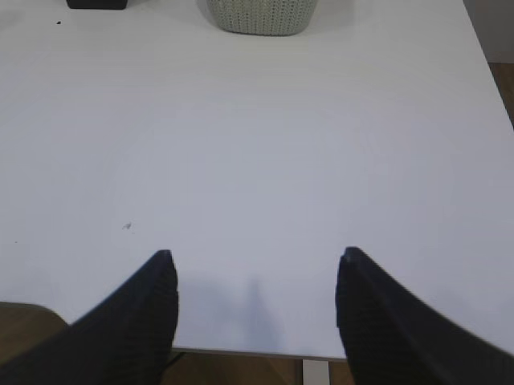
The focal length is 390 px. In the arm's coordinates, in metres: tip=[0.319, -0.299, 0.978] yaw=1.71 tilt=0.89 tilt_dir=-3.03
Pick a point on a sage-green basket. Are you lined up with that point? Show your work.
Sage-green basket: at (261, 16)
Going straight down, the gripper lands at: (240, 331)
Offset right in the picture ≈ 0.023 m
Offset up in the picture ≈ 0.349 m
Picture right, in the arm's axes = (cos(yaw), sin(yaw)) = (cos(1.71), sin(1.71)) = (-0.139, 0.990)
Picture up, in the arm's axes = (-sin(yaw), cos(yaw)) = (-0.990, -0.139)
Move = offset right × picture right + offset up × picture up = 0.023 × (-0.139, 0.990) + 0.349 × (-0.990, -0.139) = (-0.349, -0.026) m
Goal = tip + move = (0.319, -0.299) + (-0.349, -0.026) = (-0.030, -0.325) m
Distance to move = √((-0.349)² + (-0.026)²) = 0.350 m
Lined up (within 0.02 m)? 0.350 ≥ 0.02, so no
